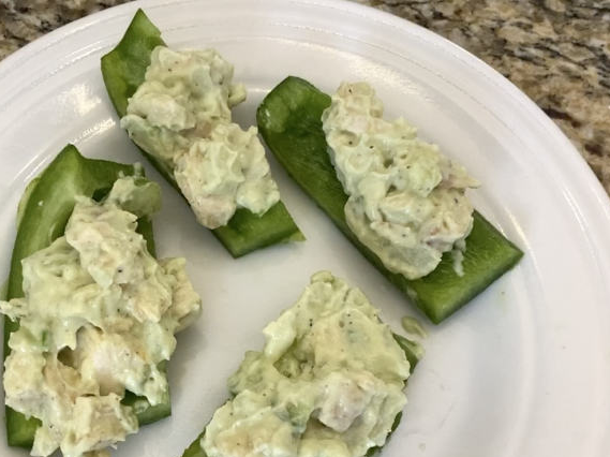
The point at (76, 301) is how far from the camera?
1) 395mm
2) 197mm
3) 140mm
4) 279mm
4
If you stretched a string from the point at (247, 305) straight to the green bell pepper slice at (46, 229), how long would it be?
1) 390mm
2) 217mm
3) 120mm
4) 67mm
4
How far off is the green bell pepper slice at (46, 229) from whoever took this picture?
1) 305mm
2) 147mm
1
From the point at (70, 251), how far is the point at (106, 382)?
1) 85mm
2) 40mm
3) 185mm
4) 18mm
2
